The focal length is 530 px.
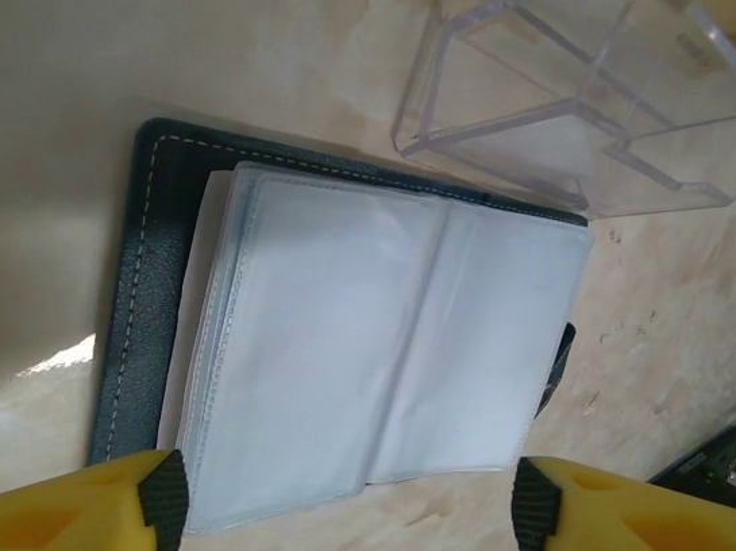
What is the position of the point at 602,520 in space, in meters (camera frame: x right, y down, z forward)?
(0.030, 0.031, 0.068)

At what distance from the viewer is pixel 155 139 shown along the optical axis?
103mm

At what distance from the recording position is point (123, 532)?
6.8 centimetres

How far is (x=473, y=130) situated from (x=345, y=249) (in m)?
0.058

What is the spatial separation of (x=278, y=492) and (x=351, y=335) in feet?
0.156

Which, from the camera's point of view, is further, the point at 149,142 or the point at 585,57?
the point at 585,57

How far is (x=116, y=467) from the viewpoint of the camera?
81 mm

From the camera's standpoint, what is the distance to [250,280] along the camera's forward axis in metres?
0.114

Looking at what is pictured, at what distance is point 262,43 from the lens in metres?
0.111

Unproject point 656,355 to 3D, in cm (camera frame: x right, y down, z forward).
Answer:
(16.5, 4.6, 30.7)

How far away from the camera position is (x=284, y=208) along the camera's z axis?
0.115 meters

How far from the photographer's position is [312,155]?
12.5 cm

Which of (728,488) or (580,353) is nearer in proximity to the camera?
(580,353)

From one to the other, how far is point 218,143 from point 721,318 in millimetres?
360

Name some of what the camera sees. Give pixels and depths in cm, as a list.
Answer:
- sleeves (328, 322): 13.1 cm
- cover (133, 322): 11.1 cm

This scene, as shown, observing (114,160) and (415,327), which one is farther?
(415,327)

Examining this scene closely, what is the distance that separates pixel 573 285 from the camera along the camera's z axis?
0.186 meters

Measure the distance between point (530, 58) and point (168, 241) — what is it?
0.117 meters
